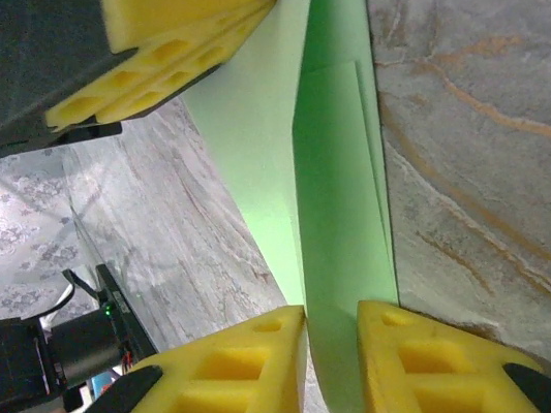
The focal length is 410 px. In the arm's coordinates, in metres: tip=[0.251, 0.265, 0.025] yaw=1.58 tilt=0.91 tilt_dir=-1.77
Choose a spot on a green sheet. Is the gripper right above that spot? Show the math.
Green sheet: at (300, 161)
Where the gripper would land: (345, 315)
Gap right in the image ≈ -0.016 m
Gap up in the image ≈ 0.035 m
Image right, in the arm's axes = (cos(yaw), sin(yaw)) = (cos(1.58), sin(1.58)) = (-0.009, 1.000)
Image up, in the arm's axes = (-sin(yaw), cos(yaw)) = (-1.000, -0.009)
Move = gap right * image right + gap up * image up = -0.016 * (-0.009, 1.000) + 0.035 * (-1.000, -0.009) = (-0.035, -0.016) m
Goal = tip + move = (0.251, 0.265) + (-0.035, -0.016) = (0.216, 0.249) m
Length of the move = sqrt((-0.035)^2 + (-0.016)^2) = 0.038 m
Lined up (within 0.02 m)? 0.038 >= 0.02, so no
